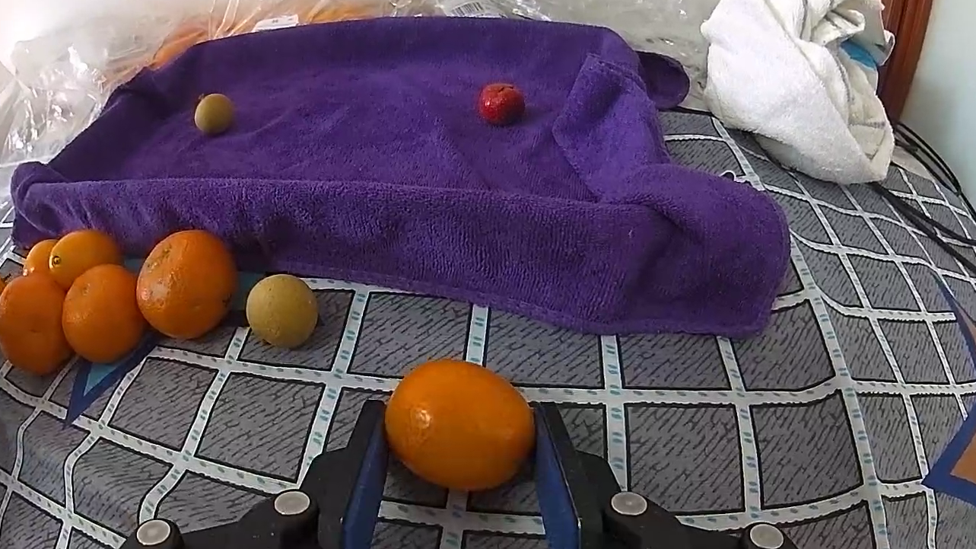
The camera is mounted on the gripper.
With respect to the white cloth seen at (786, 77), is the small red fruit seen at (499, 105) on the right or the left as seen in the photo? Answer: left
The white cloth seen at (786, 77) is where the purple towel seen at (356, 163) has to end up. Which way does it move, left or right? Answer: right
To put the yellowish fruit seen at (280, 308) where the white cloth seen at (786, 77) is, should it go right or left in the photo? Answer: right
Would getting the small red fruit seen at (499, 105) to the yellowish fruit seen at (280, 308) involve moving it closer to the camera or farther from the camera? Answer: closer
In camera-relative terms, what left/right, up/down and forward/back movement carries the larger orange seen at (461, 428) to the position of the white cloth seen at (786, 77)? Use metres. Use signs: + is left and down and forward. Answer: [-0.173, -0.145, 0.081]
